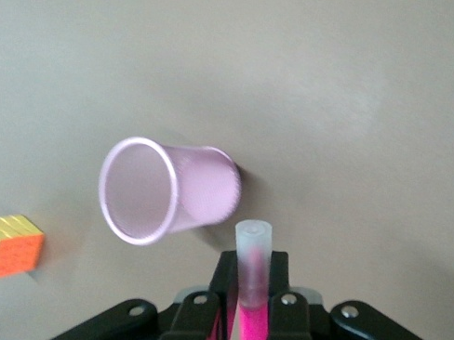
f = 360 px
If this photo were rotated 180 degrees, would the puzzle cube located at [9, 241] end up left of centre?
No.
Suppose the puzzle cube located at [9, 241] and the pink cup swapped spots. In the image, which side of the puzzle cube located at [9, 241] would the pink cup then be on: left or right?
Left.
